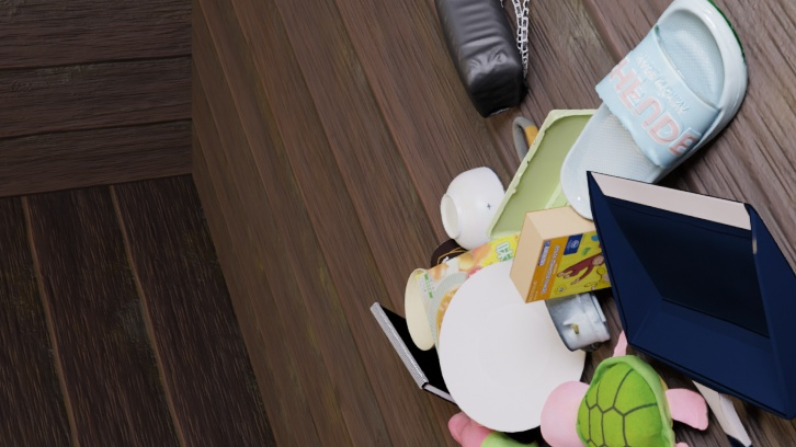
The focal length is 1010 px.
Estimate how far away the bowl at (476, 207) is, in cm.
133.1
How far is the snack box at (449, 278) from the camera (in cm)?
127.9
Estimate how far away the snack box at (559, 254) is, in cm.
101.7
